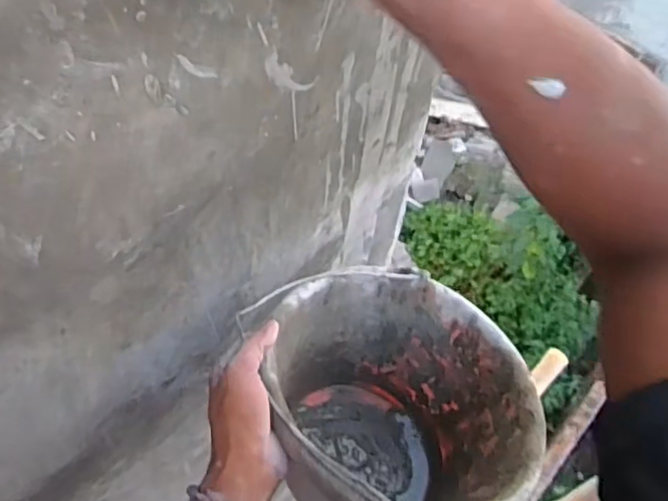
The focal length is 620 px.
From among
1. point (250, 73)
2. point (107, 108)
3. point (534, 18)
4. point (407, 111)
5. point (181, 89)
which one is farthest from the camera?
point (407, 111)

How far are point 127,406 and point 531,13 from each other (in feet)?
1.531

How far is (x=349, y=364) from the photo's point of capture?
27.33 inches

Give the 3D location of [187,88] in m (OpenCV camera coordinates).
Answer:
(-0.093, -0.102, 0.381)

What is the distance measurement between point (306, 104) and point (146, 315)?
0.216 m

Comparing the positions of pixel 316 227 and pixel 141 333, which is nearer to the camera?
pixel 141 333

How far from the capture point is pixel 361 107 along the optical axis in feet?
1.853

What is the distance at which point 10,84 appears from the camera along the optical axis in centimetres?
28.5

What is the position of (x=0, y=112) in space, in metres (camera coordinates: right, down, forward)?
(-0.166, -0.068, 0.291)

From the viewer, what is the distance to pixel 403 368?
686 mm

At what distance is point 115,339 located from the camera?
48.6 centimetres

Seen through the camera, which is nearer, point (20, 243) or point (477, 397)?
point (20, 243)

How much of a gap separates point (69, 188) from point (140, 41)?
9.7 centimetres

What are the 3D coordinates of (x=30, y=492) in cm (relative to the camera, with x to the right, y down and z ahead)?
(-25.9, 20.6, 52.6)

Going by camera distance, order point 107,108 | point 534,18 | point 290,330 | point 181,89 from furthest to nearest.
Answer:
point 290,330 > point 181,89 > point 107,108 > point 534,18

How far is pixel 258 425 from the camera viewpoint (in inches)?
18.99

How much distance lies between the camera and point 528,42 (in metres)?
0.309

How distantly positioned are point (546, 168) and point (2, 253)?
1.009ft

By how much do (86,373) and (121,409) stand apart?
9.1 centimetres

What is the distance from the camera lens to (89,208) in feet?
1.240

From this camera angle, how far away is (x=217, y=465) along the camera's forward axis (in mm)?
468

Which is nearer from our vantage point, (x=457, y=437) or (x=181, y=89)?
(x=181, y=89)

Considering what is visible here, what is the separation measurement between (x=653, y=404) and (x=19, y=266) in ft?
1.121
